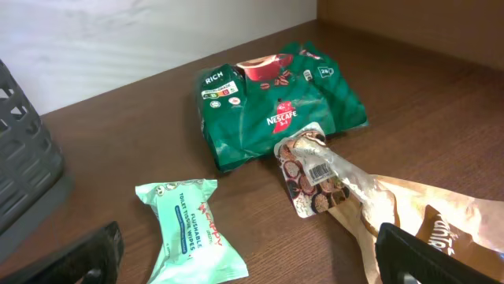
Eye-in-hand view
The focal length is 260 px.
Query: Starting at the mint wipes pack seen at x=189, y=229 in the picture, which direction, left or right, leads horizontally to the brown cookie wrapper seen at x=445, y=235?
Result: right
Query: If the picture were reflected across its vertical centre line, is the brown cookie wrapper seen at x=445, y=235 then to the right or left of the mint wipes pack seen at x=189, y=229?
Result: left
